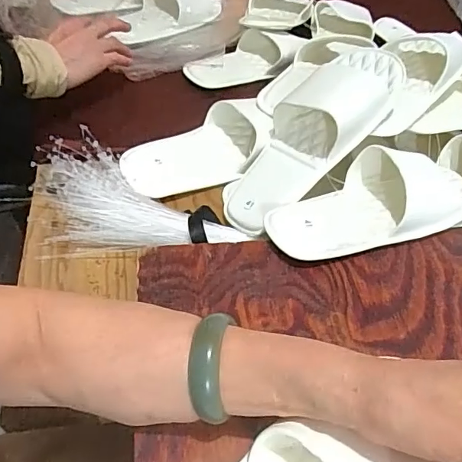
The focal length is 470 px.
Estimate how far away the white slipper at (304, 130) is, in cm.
48.6
